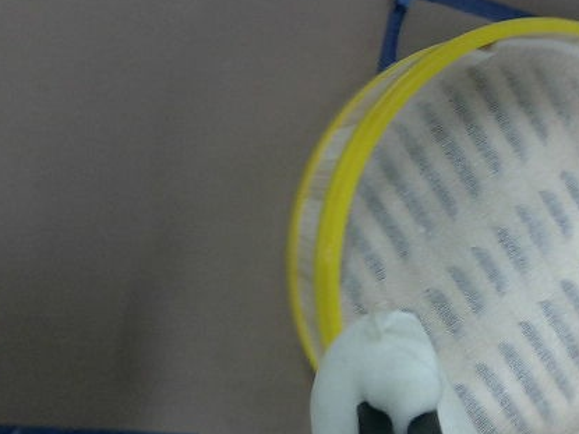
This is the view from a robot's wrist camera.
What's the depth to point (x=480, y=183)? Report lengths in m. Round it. It's about 0.31 m away.
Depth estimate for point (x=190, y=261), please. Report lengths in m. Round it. Roughly 0.31 m from the viewpoint.
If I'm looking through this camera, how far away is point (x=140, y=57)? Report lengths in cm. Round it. The camera is 30 cm from point (x=140, y=57).
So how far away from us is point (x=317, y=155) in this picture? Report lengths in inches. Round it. About 12 in.
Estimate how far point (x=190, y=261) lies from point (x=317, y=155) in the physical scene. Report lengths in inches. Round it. About 3 in, straight-line.
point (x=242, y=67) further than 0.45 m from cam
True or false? false
